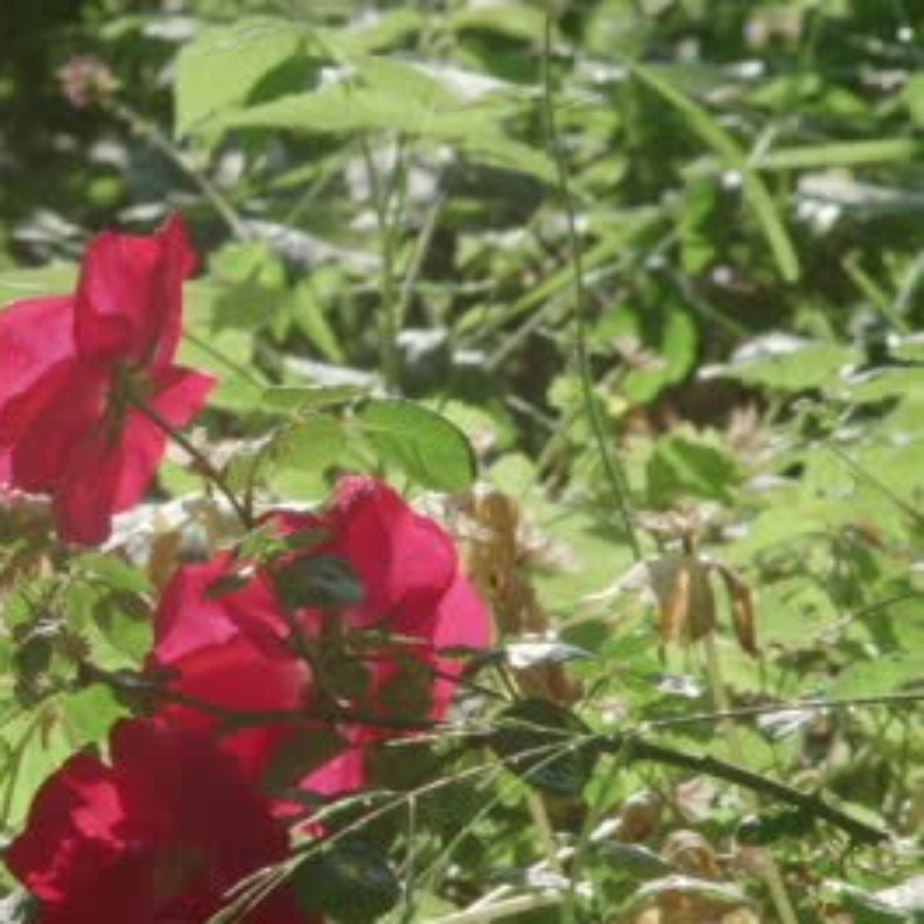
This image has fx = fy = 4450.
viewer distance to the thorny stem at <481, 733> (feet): 4
